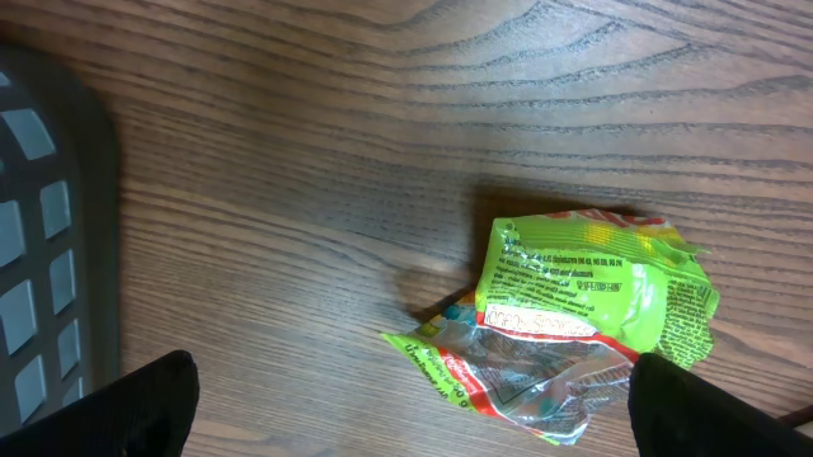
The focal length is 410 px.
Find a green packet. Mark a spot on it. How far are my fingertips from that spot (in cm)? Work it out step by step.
Where the fingertips would meet: at (404, 375), depth ≈ 9.5 cm
Green packet: at (593, 296), depth ≈ 16.2 cm
Forward = object depth - fingertip depth = 16.2 - 9.5 = 6.7 cm
Right of the fingertips ≈ 7.4 cm
Down from the fingertips ≈ -0.7 cm
Total distance = √(forward² + right² + down²) = √(6.7² + 7.4² + (-0.7)²) = 10.0 cm
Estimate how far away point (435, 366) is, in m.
0.203
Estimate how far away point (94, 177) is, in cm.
19.2
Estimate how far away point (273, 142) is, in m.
0.199
